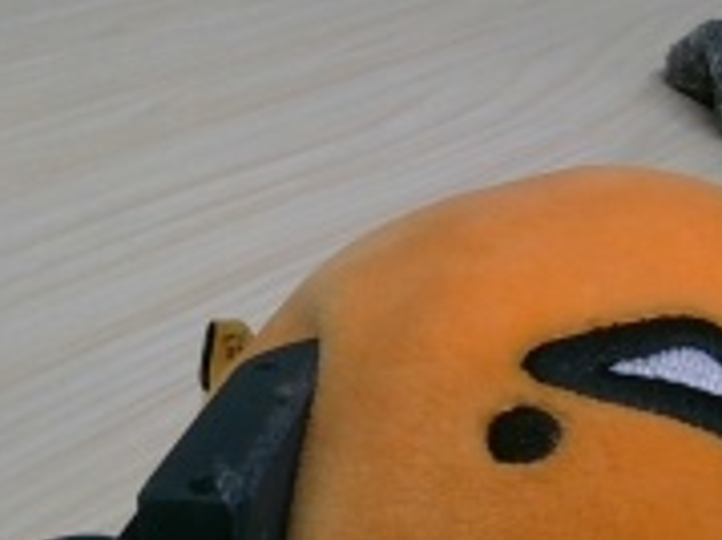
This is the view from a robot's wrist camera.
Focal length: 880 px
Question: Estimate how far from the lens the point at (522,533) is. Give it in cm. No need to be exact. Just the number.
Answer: 7

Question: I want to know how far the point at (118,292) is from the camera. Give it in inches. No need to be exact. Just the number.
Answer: 11

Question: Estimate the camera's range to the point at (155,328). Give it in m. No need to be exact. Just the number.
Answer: 0.26

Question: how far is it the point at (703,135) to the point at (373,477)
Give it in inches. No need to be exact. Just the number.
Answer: 13

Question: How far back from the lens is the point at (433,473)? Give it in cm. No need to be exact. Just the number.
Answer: 7

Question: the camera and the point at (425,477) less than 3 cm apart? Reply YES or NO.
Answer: NO

